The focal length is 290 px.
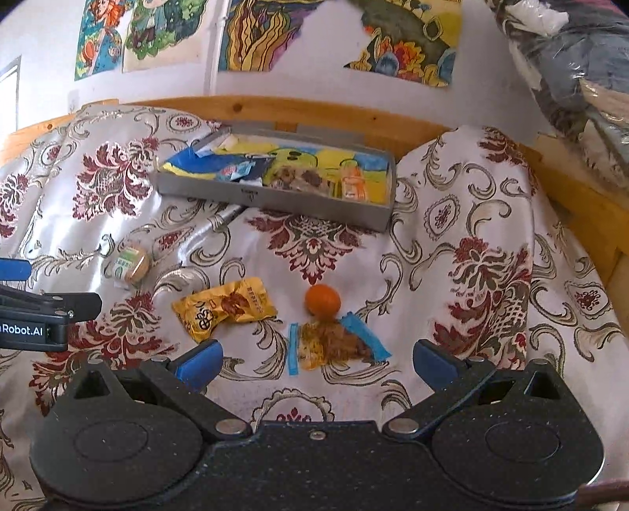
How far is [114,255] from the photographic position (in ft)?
1.068

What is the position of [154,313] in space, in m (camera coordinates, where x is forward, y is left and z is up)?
(0.282, 0.177, -0.046)

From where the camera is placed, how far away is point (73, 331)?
223 millimetres

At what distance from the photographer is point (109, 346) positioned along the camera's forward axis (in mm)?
233

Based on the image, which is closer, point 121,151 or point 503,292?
point 503,292

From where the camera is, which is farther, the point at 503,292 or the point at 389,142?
the point at 389,142

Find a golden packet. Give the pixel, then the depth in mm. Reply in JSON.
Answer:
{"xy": [226, 309], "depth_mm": 292}

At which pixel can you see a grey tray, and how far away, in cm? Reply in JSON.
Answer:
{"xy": [274, 198], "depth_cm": 36.7}

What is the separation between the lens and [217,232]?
13.89 inches

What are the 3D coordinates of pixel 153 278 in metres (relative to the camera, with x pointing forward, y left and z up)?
(0.305, 0.193, -0.008)

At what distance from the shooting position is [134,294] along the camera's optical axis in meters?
0.298

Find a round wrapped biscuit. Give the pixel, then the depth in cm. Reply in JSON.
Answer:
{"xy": [130, 264], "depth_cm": 28.9}

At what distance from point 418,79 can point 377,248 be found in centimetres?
45.7

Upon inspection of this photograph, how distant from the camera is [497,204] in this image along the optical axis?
30.2cm

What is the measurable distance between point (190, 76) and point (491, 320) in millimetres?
770

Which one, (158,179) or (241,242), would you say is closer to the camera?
(241,242)

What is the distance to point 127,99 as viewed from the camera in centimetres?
58.1

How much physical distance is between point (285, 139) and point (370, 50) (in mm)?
284

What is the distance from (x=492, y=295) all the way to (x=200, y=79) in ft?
2.406

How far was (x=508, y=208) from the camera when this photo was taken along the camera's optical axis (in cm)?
28.8
